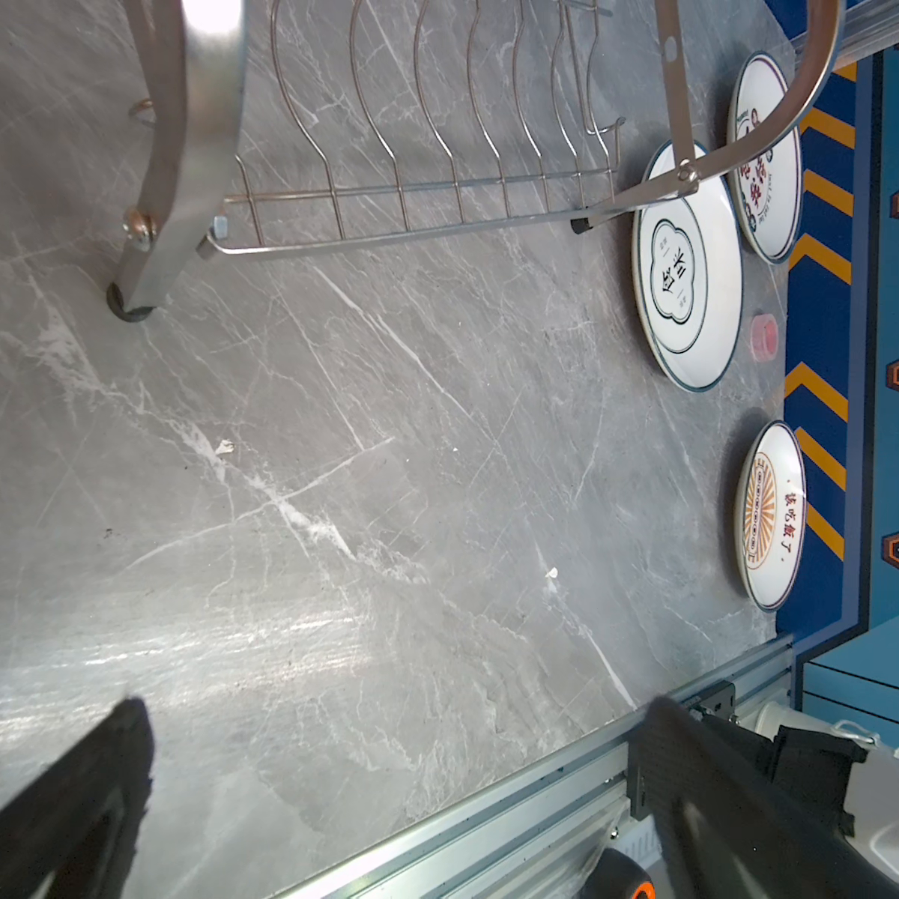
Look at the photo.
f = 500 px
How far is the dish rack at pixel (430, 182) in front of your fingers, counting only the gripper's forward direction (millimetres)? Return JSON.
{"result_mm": 253}
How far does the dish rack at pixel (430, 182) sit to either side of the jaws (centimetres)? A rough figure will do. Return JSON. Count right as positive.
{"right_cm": 2}
